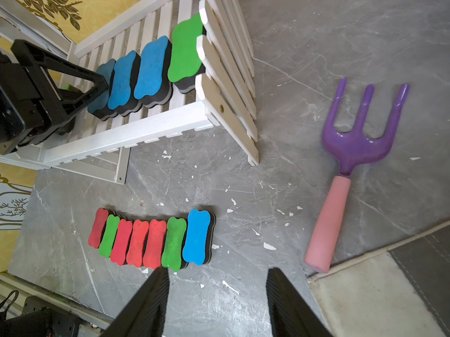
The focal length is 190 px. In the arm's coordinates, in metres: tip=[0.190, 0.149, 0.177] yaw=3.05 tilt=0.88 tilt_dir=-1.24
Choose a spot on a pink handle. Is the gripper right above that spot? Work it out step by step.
Pink handle: pixel (328, 225)
Going straight down, the gripper lands at: (275, 252)
Error right in the image ≈ 0.064 m
Error up in the image ≈ 0.030 m
Image right, in the arm's axes = (cos(yaw), sin(yaw)) = (cos(3.05), sin(3.05)) = (-0.996, 0.091)
Image up, in the arm's axes = (-sin(yaw), cos(yaw)) = (-0.091, -0.996)
Move = error right * image right + error up * image up = 0.064 * (-0.996, 0.091) + 0.030 * (-0.091, -0.996) = (-0.066, -0.024) m
Goal = tip + move = (0.190, 0.149) + (-0.066, -0.024) = (0.124, 0.125) m
Distance to move = sqrt((-0.066)^2 + (-0.024)^2) = 0.070 m
Lined up (within 0.02 m)? 0.070 >= 0.02, so no
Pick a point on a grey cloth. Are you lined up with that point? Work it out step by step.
Grey cloth: pixel (405, 291)
Going straight down, the gripper lands at: (275, 252)
Error right in the image ≈ 0.120 m
Error up in the image ≈ -0.028 m
Image right, in the arm's axes = (cos(yaw), sin(yaw)) = (cos(3.05), sin(3.05)) = (-0.996, 0.091)
Image up, in the arm's axes = (-sin(yaw), cos(yaw)) = (-0.091, -0.996)
Move = error right * image right + error up * image up = 0.120 * (-0.996, 0.091) + (-0.028) * (-0.091, -0.996) = (-0.117, 0.039) m
Goal = tip + move = (0.190, 0.149) + (-0.117, 0.039) = (0.073, 0.188) m
Distance to move = sqrt((-0.117)^2 + 0.039^2) = 0.123 m
Lined up (within 0.02 m)? 0.123 >= 0.02, so no
